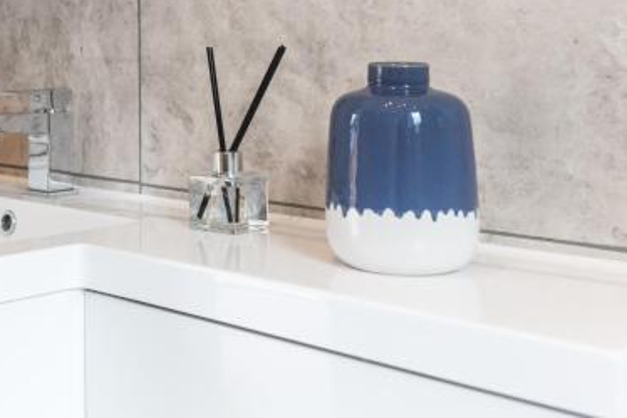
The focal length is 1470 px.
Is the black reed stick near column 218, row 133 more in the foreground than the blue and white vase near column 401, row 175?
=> no
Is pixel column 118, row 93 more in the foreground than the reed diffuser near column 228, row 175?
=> no
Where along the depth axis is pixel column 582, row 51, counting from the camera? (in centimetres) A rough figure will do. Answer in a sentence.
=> The camera is separated from pixel column 582, row 51 by 164 centimetres.
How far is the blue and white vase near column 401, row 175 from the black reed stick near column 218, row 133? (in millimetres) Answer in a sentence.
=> Measured point to point, the blue and white vase near column 401, row 175 and the black reed stick near column 218, row 133 are 373 millimetres apart.
